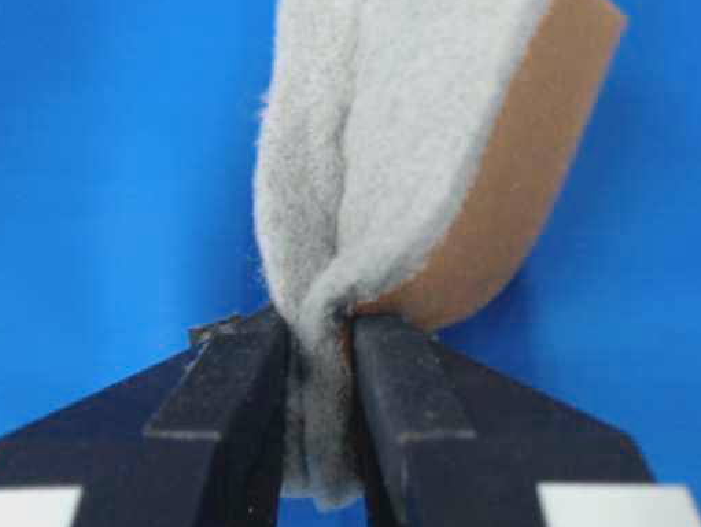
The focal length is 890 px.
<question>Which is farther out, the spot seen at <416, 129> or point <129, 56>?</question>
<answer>point <129, 56></answer>
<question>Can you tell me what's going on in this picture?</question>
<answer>A dark two-fingered gripper is pinching a soft, fuzzy grey and brown item against a blue background.</answer>
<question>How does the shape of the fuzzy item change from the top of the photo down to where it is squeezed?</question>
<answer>It is wide at the top and narrows to a pinched strip lower down.</answer>
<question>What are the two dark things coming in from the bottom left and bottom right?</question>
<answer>The gripper's fingers</answer>
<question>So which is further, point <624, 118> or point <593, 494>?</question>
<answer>point <624, 118></answer>
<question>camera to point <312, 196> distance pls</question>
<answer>15.4 cm</answer>
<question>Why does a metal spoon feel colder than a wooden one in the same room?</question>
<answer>Metal carries heat away from your hand faster than wood does.</answer>
